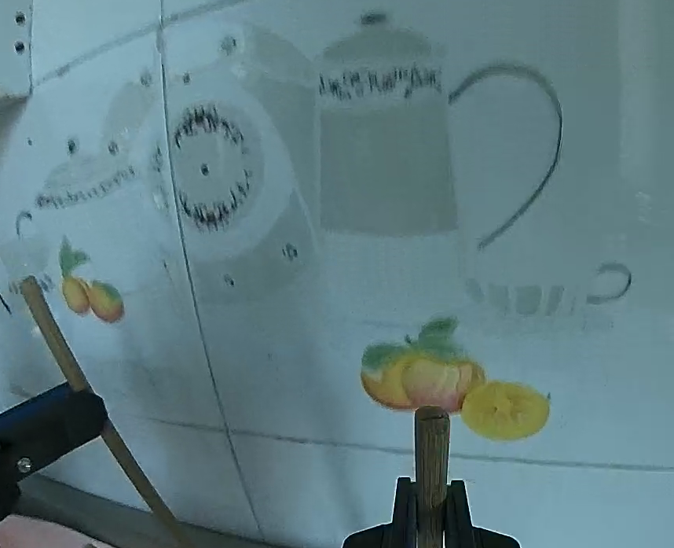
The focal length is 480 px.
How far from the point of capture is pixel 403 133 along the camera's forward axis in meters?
0.21

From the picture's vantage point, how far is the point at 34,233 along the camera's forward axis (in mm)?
311

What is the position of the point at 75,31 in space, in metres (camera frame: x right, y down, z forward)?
(-0.171, -0.162, 0.249)

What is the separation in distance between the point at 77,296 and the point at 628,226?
33.9 cm

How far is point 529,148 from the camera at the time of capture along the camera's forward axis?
190mm

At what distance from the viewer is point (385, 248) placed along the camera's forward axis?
0.746 ft

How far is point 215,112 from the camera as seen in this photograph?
235 mm

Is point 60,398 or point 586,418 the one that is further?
point 586,418

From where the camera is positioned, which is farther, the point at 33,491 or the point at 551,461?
the point at 33,491

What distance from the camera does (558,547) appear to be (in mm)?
248

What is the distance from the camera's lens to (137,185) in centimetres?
26.5

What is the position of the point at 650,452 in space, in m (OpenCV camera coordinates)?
(0.168, 0.091, 0.208)

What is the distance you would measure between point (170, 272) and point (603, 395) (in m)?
0.25

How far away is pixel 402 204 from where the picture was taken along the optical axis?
0.22m

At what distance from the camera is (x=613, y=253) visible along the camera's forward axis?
0.621 feet

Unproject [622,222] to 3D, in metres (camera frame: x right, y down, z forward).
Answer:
(0.121, -0.027, 0.184)

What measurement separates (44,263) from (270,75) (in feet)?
0.73

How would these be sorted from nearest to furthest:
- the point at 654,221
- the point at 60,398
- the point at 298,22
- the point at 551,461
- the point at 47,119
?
the point at 60,398, the point at 654,221, the point at 298,22, the point at 551,461, the point at 47,119

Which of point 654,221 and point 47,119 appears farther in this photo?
point 47,119

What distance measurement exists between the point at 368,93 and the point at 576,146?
3.65 inches

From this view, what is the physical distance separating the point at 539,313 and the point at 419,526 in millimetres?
137

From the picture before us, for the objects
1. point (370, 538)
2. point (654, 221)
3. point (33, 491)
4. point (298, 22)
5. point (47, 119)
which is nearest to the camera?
point (370, 538)

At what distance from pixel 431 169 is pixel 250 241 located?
0.328 feet
